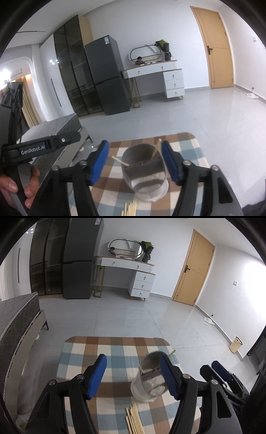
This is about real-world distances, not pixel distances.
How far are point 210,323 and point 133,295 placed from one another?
1973mm

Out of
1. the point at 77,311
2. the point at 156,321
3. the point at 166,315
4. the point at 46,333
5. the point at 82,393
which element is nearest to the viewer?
the point at 82,393

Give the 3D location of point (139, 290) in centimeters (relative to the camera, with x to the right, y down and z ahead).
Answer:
(11.9, -70.5, 166.7)

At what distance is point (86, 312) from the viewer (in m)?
1.242

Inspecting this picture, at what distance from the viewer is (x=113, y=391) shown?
0.324 m

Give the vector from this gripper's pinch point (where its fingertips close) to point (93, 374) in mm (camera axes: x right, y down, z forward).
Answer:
(-35, 4, -47)

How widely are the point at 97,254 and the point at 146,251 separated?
894 mm

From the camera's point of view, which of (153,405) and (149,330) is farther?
(149,330)

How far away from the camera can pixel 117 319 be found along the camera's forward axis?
4.141 feet

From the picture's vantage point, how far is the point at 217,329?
6.321 feet

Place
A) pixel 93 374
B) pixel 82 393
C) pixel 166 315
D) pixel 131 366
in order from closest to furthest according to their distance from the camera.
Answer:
pixel 82 393 → pixel 93 374 → pixel 131 366 → pixel 166 315

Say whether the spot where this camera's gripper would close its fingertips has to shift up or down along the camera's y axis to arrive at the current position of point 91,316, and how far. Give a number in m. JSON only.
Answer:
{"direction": "up", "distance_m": 0.223}

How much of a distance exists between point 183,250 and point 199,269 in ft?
2.294

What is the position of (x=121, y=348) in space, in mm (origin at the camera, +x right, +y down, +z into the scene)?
(-55, 84, 488)

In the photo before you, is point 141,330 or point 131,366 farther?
point 141,330

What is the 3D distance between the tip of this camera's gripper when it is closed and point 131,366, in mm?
316

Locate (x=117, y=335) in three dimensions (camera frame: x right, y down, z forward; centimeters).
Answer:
(-15.2, 4.5, 104.9)

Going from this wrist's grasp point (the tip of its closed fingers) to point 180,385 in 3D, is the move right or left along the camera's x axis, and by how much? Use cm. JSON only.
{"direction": "right", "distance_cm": 4.2}

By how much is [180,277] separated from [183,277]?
93 mm

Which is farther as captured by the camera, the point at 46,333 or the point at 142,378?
the point at 46,333

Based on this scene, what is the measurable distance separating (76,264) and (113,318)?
100.3 cm

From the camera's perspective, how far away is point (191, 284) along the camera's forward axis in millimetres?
2196

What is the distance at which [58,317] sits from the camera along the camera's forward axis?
103.9cm

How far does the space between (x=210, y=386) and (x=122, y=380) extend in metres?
0.354

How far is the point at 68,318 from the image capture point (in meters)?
1.073

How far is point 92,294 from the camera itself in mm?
1681

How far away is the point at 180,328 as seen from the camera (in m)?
1.465
